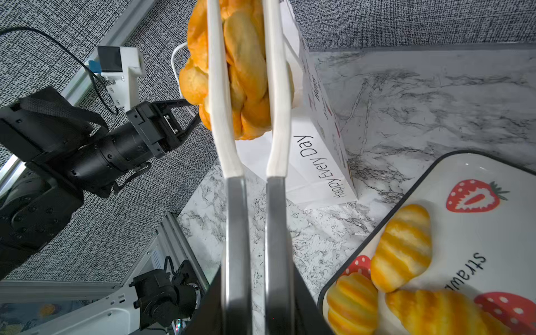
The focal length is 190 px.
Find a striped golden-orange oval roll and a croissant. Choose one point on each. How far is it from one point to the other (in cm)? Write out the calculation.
Striped golden-orange oval roll: at (402, 255), depth ~ 26.5 cm
Croissant: at (442, 312), depth ~ 22.1 cm
Offset across the image ~ 4.3 cm
Depth offset = 26.5 - 22.1 = 4.4 cm
Straight-line distance = sqrt(offset across the image**2 + depth offset**2) = sqrt(4.3**2 + 4.4**2) = 6.2 cm
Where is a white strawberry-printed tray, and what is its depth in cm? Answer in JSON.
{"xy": [475, 192], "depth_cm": 27.8}
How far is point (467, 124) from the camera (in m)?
0.322
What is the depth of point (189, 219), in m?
0.611
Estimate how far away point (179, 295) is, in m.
0.421
